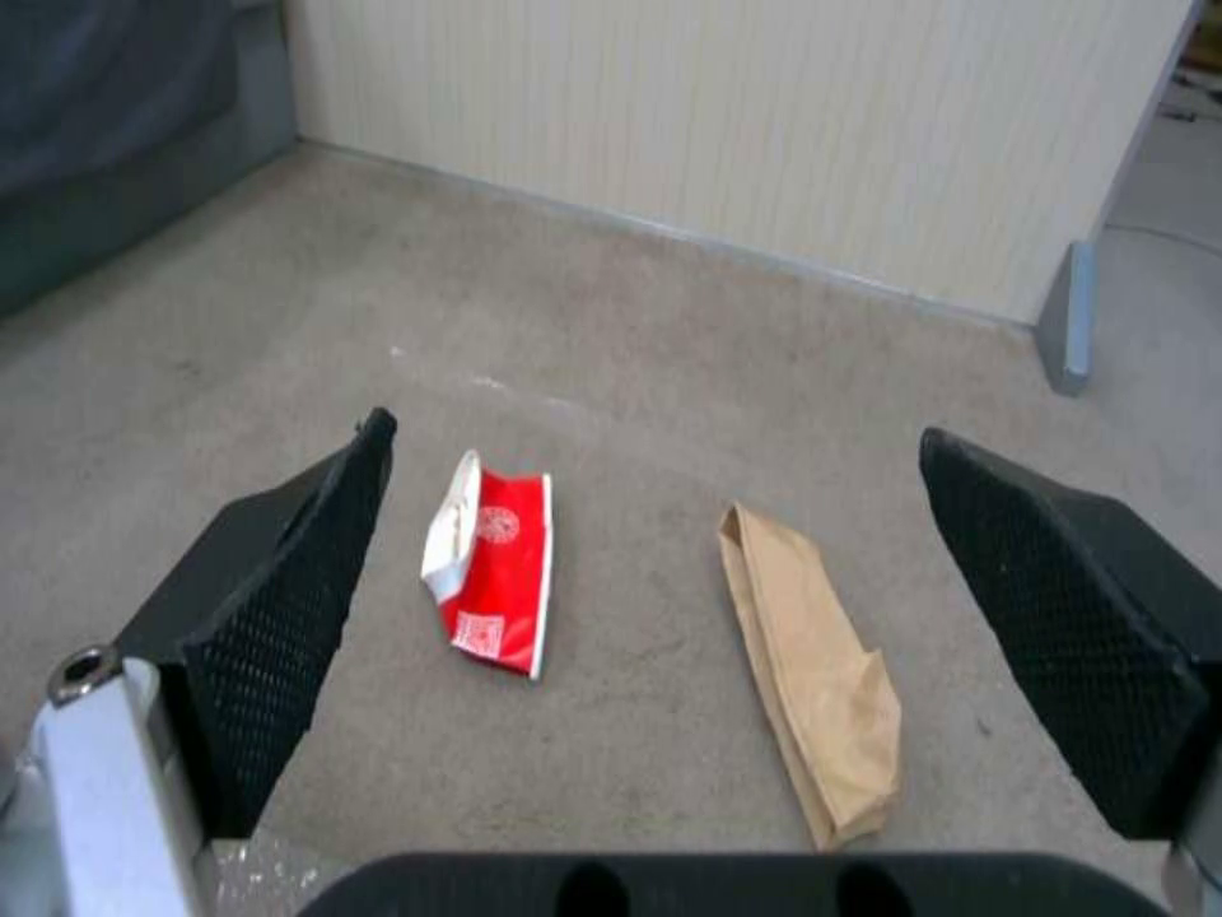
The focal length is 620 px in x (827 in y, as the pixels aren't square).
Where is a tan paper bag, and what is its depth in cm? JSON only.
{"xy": [817, 676], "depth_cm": 43.9}
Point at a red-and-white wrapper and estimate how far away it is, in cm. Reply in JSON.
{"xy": [491, 575], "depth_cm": 50.1}
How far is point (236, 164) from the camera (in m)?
0.941
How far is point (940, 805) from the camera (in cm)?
43.6
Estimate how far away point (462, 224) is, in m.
0.951
